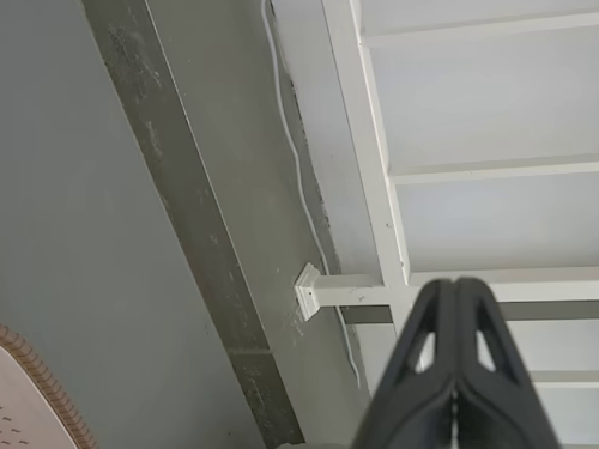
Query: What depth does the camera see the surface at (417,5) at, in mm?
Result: That's 946 millimeters.
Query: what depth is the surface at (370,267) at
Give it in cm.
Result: Roughly 119.7 centimeters.
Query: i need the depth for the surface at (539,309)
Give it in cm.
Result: Roughly 105.8 centimeters.
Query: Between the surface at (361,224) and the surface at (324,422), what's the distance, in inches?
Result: Roughly 15.0 inches.
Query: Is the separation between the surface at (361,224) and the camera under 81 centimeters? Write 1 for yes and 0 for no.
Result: 0
